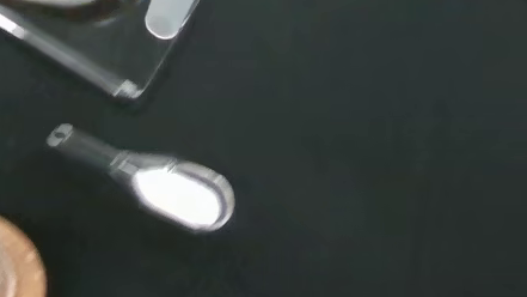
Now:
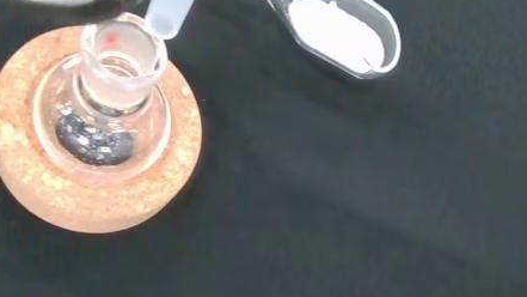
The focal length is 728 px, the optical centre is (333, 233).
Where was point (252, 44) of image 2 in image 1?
[101, 207]
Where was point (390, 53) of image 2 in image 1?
[224, 211]
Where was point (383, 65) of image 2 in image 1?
[217, 221]
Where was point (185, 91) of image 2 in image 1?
[31, 256]
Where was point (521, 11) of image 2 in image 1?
[342, 169]
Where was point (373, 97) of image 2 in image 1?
[209, 246]
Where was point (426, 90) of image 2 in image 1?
[256, 238]
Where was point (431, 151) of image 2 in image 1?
[260, 290]
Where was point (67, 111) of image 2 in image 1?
out of view
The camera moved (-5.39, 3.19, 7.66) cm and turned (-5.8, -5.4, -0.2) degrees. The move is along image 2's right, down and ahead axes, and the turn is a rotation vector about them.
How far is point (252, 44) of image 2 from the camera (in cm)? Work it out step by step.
In image 1: (101, 207)
Lens distortion: small
Corrected for the turn = (101, 207) rotated by (5.8, 5.4, 0.2) degrees = (173, 134)
Parallax in y = 134 − 44 = 90 px
Pixels from centre = 134 − 233 = -99 px
Depth = (focal length × move down − pixels from centre × move ahead) ÷ parallax = (728 × 3.19 − (-99) × 7.66) ÷ 90 = (2322.32 − (-758.34)) ÷ 90 = 3080.66 ÷ 90 = 34.2 cm
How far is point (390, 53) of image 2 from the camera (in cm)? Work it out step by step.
In image 1: (224, 211)
Lens distortion: small
Corrected for the turn = (224, 211) rotated by (5.8, 5.4, 0.2) degrees = (293, 137)
Parallax in x = 293 − 390 = -97 px
Pixels from centre = 293 − 333 = -40 px
Depth = (focal length × move right − pixels from centre × move ahead) ÷ parallax = (728 × (-5.39) − (-40) × 7.66) ÷ (-97) = (-3923.92 − (-306.4)) ÷ (-97) = -3617.52 ÷ (-97) = 37.3 cm
